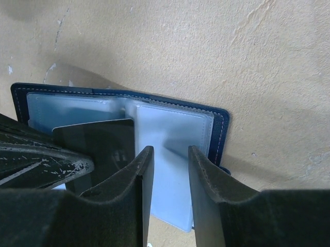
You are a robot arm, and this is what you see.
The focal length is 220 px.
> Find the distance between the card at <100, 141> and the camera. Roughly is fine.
around 16 cm
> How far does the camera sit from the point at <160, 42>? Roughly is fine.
around 15 cm
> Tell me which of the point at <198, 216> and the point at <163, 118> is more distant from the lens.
the point at <163, 118>
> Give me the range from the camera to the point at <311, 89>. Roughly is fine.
around 12 cm
